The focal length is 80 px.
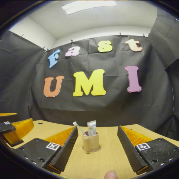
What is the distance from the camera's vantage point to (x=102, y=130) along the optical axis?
591 millimetres

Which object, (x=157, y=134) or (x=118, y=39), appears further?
(x=118, y=39)

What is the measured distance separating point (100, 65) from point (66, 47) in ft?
2.708

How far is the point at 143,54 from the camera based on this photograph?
0.682m

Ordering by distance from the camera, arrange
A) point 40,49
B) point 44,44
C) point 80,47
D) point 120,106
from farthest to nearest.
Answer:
point 44,44 > point 40,49 > point 80,47 > point 120,106

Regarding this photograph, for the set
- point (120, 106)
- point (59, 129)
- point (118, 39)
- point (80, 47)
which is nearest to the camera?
point (59, 129)

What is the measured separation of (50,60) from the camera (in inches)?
48.08

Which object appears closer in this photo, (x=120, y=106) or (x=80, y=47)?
(x=120, y=106)

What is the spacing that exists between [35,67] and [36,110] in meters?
0.896

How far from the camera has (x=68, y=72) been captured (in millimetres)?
996

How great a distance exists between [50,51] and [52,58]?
1.227ft

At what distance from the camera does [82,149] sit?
285 mm

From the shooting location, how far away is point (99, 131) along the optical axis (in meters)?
0.570

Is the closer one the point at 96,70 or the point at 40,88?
the point at 96,70

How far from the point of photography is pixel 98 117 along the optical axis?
0.751 m

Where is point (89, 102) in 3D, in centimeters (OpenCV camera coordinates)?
(-0.5, 14.9, 81.1)

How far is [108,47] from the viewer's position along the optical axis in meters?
0.909

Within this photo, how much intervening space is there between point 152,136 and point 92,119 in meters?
0.593

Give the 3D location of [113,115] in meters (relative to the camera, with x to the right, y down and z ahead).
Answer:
(0.228, 0.290, 0.715)

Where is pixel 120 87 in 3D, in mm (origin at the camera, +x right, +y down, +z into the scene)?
(302, -25, 736)

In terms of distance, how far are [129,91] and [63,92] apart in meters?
0.748

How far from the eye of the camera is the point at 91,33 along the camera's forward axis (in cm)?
166.2

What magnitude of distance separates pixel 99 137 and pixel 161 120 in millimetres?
655
